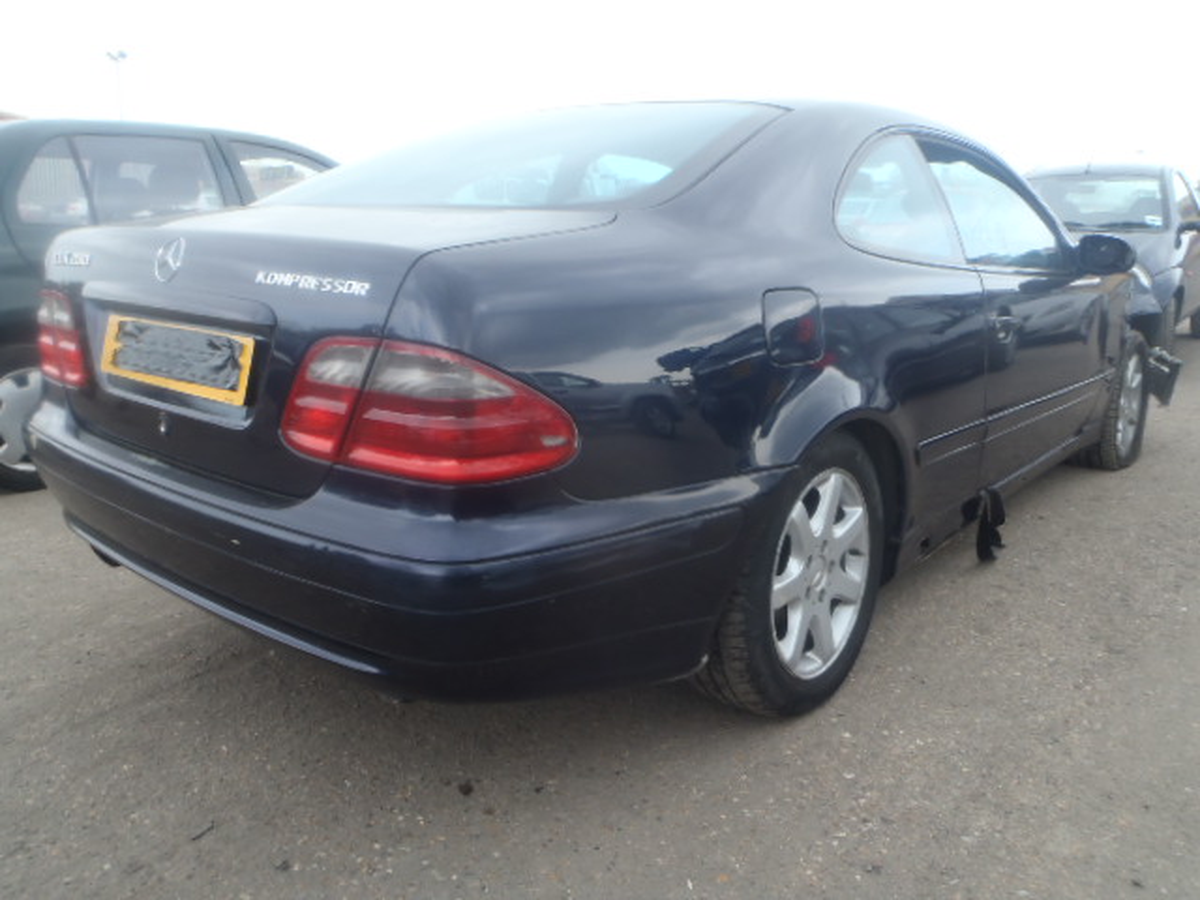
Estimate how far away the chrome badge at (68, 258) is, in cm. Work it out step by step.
Opposite edges: (52, 256), (90, 256)
True span: about 8.1 cm
Apparent span = 90 - 52 = 38 px
Focal length: about 970 px
Depth = focal length * true span / apparent span = 970 * 8.1 / 38 = 206.8 cm
